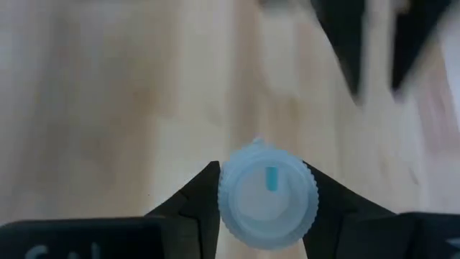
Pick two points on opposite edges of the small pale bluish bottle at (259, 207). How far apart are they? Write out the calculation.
True size ≈ 3.3 cm
Edges: (242, 241), (289, 153)
Size in pixels = √((289 − 242)² + (241 − 153)²) = 100 px
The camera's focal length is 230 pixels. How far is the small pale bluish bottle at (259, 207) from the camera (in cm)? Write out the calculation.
Depth = focal length × true size / size in pixels = 230 × 3.3 / 100 = 7.6 cm
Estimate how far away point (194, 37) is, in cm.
30.5
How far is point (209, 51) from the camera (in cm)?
29.8
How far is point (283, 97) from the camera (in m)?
0.276
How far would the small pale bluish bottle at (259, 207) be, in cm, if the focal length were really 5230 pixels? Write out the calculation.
Depth = focal length × true size / size in pixels = 5230 × 3.3 / 100 = 172.6 cm
